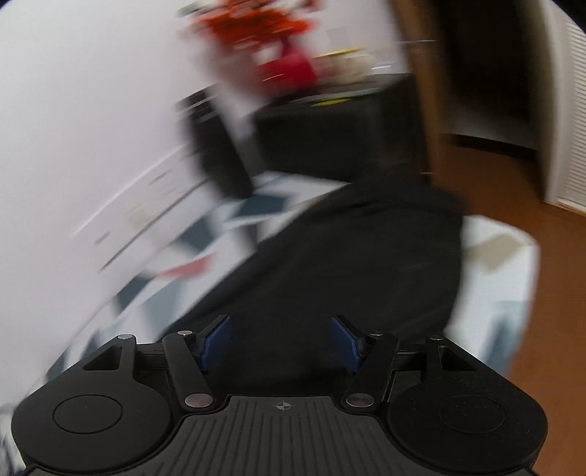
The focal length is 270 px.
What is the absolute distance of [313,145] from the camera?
48.1cm

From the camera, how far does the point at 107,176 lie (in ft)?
1.40

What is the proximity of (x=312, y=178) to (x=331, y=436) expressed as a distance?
546 mm

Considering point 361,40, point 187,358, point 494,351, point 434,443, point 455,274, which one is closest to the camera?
point 434,443

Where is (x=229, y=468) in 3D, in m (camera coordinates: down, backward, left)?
(0.038, -0.037, 0.009)

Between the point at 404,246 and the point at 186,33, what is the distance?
0.61m

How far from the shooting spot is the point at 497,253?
0.24m

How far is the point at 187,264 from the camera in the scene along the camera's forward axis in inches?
19.87

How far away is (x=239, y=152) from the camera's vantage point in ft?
1.70

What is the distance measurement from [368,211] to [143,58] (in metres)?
0.52

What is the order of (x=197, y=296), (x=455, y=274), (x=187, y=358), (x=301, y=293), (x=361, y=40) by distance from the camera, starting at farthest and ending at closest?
(x=361, y=40)
(x=197, y=296)
(x=301, y=293)
(x=455, y=274)
(x=187, y=358)

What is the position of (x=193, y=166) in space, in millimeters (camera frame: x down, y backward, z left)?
(-186, -541, 183)

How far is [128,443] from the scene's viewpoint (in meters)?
0.04

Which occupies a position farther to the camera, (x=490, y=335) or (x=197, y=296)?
(x=197, y=296)

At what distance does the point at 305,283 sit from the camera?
337mm

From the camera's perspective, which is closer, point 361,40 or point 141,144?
point 141,144

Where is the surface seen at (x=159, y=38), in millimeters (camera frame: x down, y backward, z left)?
(-450, -395, 250)

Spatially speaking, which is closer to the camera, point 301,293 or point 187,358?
point 187,358

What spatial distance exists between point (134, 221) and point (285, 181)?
337mm

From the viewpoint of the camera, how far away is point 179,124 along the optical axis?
1.632ft

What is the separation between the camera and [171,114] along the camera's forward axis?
478 millimetres

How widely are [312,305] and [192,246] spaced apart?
13.02 inches

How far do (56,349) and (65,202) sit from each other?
304 mm
